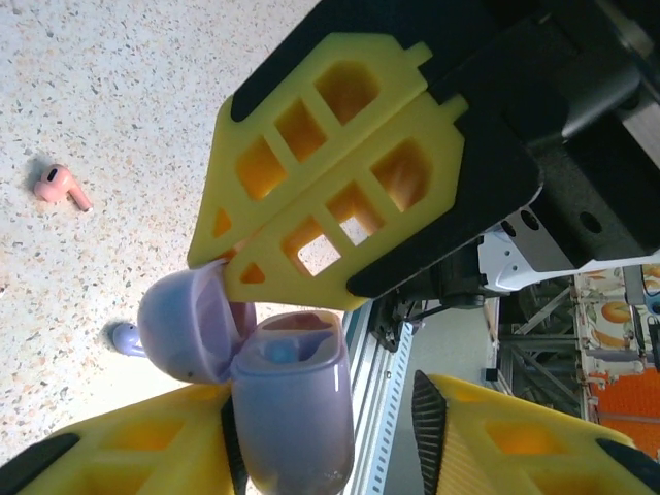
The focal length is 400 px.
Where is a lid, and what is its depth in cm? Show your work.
Location: (193, 330)
Edges: (182, 271), (214, 382)
Span in the image = sqrt((214 - 182)^2 + (382 - 271)^2) = 116 px
Physical span ≈ 2.1 cm
Distance = focal length * physical span / span in the image = 400 * 2.1 / 116 = 7.2 cm
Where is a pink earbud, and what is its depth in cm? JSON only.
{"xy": [56, 183], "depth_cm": 22.3}
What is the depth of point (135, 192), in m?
0.274
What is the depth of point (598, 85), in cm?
6.2
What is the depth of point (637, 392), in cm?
288.1
